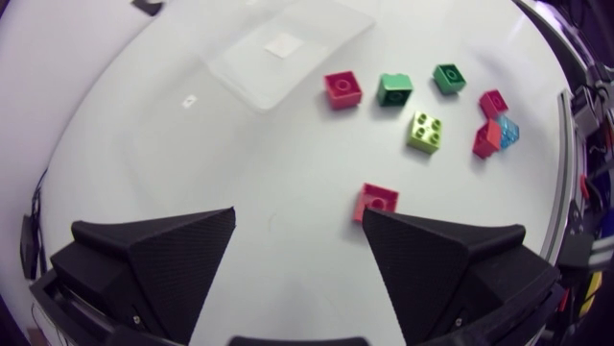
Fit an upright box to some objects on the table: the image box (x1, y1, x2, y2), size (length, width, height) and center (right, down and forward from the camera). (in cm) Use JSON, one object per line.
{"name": "lime green toy block", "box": [407, 111, 442, 154], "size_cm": [3.3, 3.2, 2.3], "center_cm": [11.6, -3.7, 19.3]}
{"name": "lime green toy block", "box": [377, 74, 413, 107], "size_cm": [3.3, 1.9, 3.2], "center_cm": [9.0, -8.2, 20.3]}

